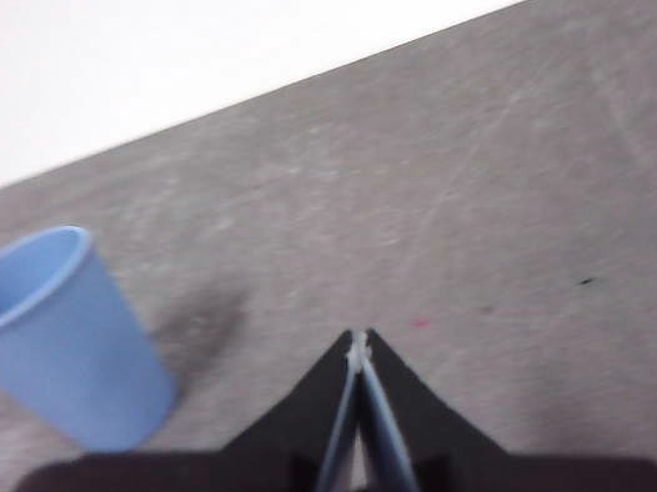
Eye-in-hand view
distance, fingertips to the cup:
183 mm
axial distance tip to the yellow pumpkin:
not in view
